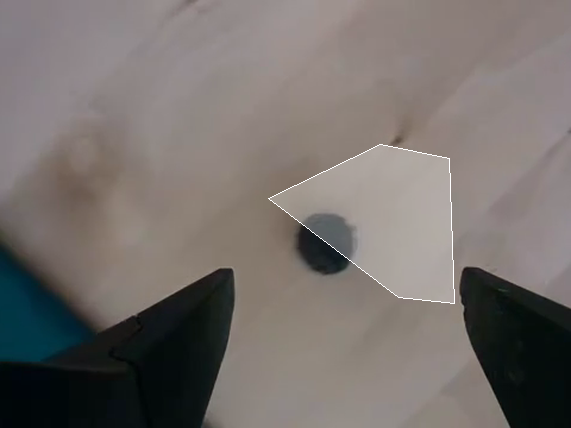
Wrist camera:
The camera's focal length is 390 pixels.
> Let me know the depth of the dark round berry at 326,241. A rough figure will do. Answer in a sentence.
The dark round berry at 326,241 sits about 143 mm away.
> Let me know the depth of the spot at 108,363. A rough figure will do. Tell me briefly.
Roughly 58 mm from the viewpoint.
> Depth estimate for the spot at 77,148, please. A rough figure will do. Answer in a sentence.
That's 139 mm.
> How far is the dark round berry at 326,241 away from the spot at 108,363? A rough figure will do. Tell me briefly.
Best guess: 96 mm.
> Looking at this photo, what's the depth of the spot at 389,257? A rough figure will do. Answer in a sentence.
The spot at 389,257 sits about 156 mm away.
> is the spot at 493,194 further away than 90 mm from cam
Yes.
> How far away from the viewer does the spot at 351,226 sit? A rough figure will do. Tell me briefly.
About 152 mm.
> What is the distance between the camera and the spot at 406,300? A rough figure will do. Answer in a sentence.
The spot at 406,300 sits about 160 mm away.
